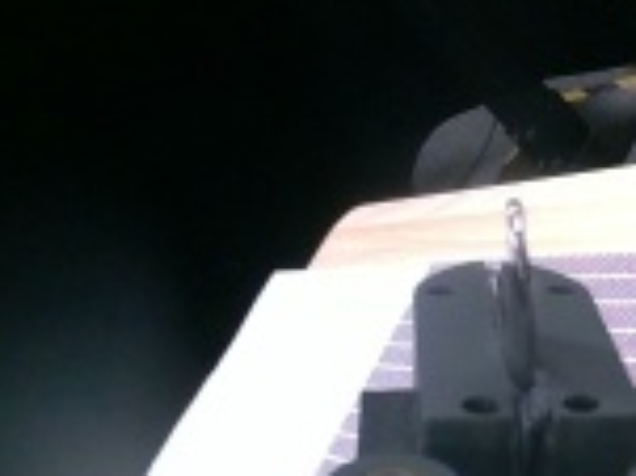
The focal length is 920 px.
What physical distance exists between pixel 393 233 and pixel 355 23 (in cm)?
106.1

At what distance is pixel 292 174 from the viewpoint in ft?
4.838

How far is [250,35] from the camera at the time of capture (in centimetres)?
144.5

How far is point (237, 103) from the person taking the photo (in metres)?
1.430

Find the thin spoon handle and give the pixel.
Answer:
(515, 229)

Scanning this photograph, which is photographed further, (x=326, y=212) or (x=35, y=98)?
(x=326, y=212)

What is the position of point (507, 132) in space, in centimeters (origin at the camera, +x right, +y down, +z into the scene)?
(35.4, -19.5, 168.0)

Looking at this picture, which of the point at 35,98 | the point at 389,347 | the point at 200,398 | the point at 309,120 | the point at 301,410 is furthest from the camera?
the point at 309,120

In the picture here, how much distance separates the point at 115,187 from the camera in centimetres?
133.0

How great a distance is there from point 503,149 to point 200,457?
1.232 m

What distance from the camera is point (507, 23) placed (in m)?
1.505

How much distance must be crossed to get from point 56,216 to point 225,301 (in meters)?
0.274

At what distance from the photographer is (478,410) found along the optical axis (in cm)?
8.4

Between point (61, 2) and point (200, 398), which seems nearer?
point (200, 398)

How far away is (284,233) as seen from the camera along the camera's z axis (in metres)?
1.465

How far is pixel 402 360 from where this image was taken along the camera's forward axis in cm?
42.9

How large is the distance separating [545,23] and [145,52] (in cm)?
62.9

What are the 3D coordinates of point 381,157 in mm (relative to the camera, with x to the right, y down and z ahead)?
(112, -135, 1565)
